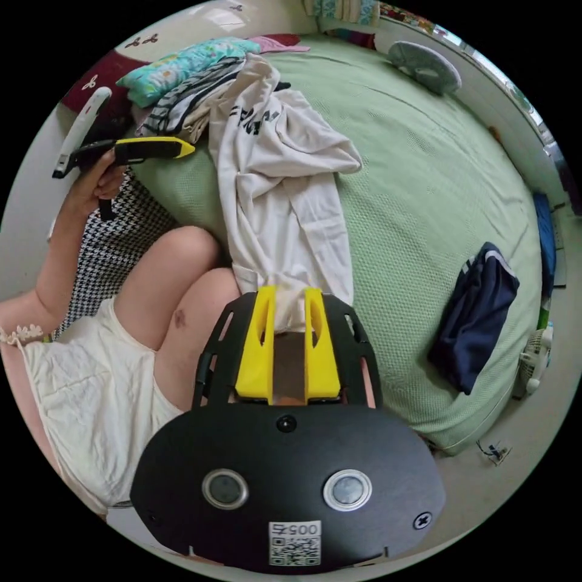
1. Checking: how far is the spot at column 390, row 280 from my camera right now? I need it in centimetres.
approx. 25.9 cm
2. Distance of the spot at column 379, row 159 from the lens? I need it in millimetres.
approx. 259 mm
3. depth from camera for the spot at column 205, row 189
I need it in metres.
approx. 0.296 m
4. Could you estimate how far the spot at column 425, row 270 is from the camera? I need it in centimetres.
approx. 25.2 cm
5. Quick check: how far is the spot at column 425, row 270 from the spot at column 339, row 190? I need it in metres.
approx. 0.216 m
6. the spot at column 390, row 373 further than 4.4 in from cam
yes
